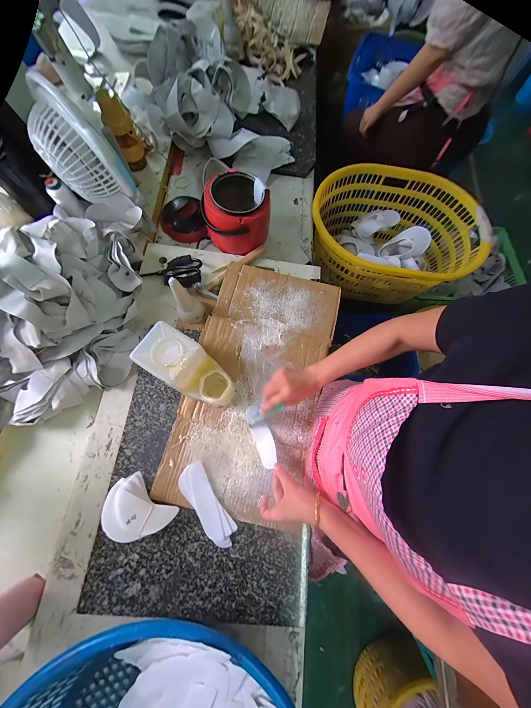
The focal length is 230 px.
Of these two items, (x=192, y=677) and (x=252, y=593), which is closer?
(x=192, y=677)

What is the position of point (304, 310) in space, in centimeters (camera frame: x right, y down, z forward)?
(10.9, -12.1, 65.2)

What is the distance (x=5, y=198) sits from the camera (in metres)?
0.63

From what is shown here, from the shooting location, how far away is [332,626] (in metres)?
1.09

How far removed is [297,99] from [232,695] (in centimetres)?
156.4

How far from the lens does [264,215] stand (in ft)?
2.13

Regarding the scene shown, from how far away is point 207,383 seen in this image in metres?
0.55

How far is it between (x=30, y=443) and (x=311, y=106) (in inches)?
58.22

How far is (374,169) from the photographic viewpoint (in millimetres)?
894

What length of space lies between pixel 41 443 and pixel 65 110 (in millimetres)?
732

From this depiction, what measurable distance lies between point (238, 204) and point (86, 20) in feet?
3.12

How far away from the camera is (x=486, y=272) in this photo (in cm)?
133.9

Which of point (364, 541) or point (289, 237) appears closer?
point (364, 541)

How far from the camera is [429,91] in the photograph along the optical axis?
0.93 metres

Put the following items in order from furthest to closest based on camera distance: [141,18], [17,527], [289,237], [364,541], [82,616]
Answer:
[141,18], [289,237], [17,527], [82,616], [364,541]

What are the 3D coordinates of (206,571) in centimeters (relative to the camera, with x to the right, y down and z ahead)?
(-12.0, 44.4, 47.8)

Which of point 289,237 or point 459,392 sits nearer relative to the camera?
point 459,392

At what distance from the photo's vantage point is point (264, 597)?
47.1 centimetres

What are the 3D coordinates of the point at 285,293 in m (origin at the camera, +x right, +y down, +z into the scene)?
(0.056, -0.174, 0.667)

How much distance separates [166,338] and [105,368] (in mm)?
205

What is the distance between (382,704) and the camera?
853 millimetres

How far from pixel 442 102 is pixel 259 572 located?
1.62 m

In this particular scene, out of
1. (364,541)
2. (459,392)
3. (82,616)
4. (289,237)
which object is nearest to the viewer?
(459,392)
